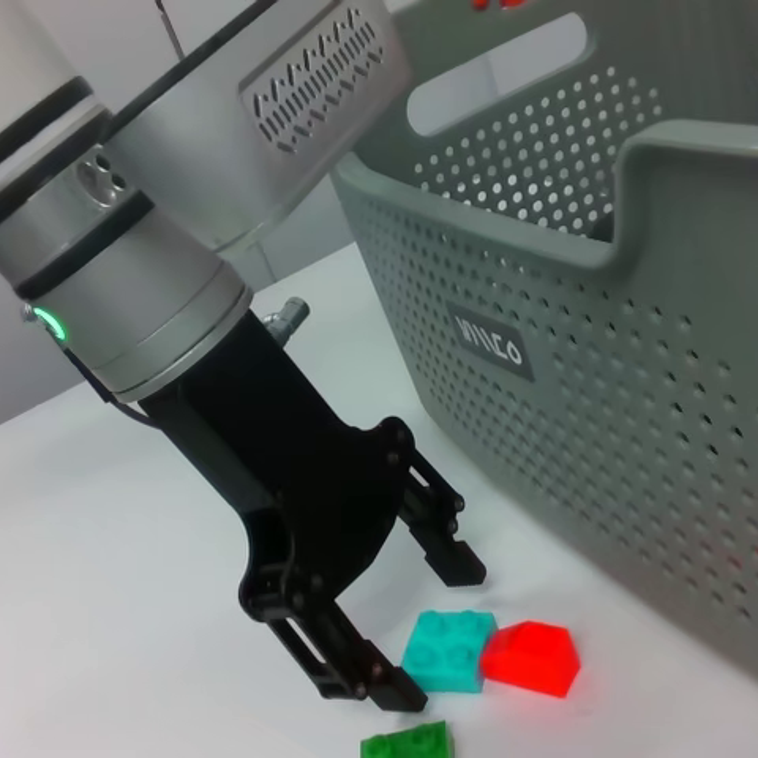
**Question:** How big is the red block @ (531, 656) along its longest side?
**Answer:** About 1.3 inches

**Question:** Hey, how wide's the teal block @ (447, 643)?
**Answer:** About 1.2 inches

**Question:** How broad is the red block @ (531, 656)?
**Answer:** About 0.9 inches

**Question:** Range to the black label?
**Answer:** About 13.5 inches

